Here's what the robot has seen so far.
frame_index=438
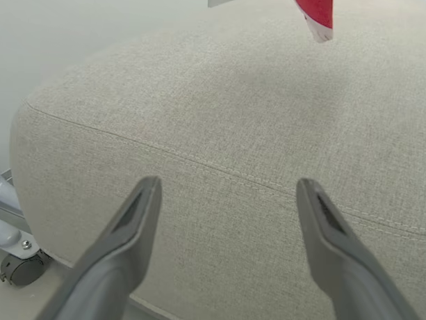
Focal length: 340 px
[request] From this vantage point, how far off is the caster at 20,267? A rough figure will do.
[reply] 21 inches
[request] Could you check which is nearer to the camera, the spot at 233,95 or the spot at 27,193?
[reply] The spot at 233,95
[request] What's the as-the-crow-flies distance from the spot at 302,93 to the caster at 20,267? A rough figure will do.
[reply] 20 inches
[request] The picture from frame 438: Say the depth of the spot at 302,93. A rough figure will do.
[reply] 14 inches
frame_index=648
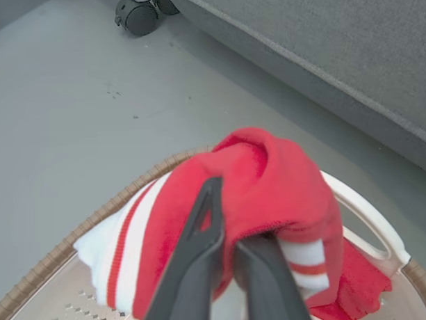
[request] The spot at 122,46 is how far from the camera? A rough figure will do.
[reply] 21 inches
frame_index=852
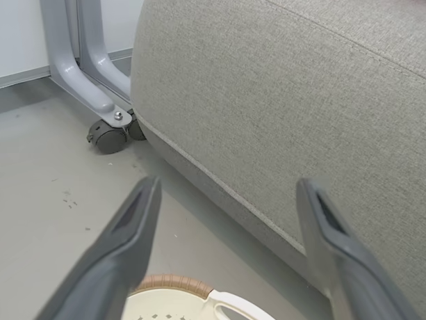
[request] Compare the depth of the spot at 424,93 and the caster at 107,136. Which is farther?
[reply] The caster at 107,136
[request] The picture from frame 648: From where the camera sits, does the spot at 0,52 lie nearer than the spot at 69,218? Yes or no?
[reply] No
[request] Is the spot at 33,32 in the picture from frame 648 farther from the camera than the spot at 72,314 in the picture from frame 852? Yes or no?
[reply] Yes
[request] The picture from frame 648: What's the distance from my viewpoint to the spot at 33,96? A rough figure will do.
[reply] 19 inches
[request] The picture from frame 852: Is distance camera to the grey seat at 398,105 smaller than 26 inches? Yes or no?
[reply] Yes
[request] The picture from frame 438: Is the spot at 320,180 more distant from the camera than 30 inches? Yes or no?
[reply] No
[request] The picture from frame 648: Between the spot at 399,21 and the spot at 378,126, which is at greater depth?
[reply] The spot at 378,126
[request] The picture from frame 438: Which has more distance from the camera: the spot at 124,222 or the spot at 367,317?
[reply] The spot at 124,222
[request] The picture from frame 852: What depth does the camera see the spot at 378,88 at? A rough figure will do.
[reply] 11 inches
